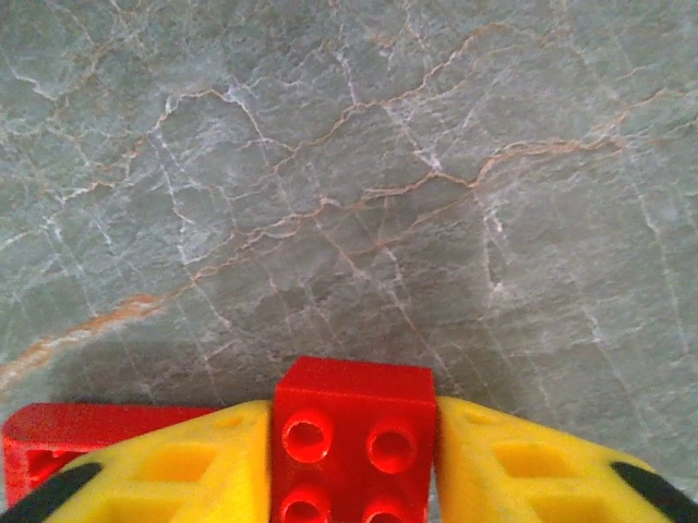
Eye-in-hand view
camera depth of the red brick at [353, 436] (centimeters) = 8.3
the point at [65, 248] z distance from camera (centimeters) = 10.8
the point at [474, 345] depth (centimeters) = 9.6
